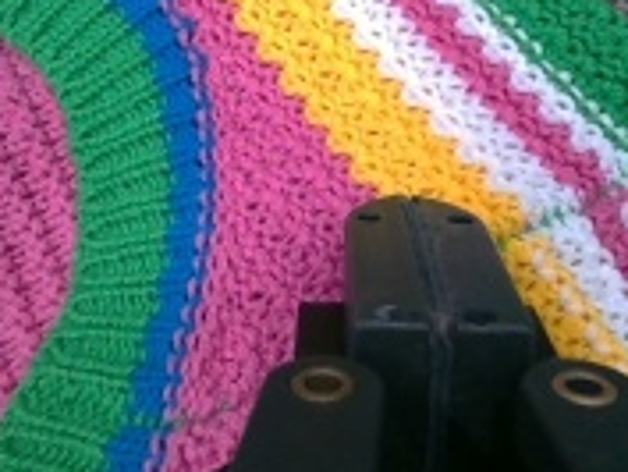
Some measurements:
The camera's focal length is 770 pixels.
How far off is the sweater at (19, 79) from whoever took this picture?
Estimated at 11.9 centimetres.
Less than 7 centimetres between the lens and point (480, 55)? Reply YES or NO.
NO
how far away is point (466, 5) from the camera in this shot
Roughly 11.0 centimetres.
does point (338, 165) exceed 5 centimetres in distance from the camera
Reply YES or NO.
YES
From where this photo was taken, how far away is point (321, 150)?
Around 10.4 centimetres.
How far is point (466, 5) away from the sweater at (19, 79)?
Around 6.9 centimetres, point to point.
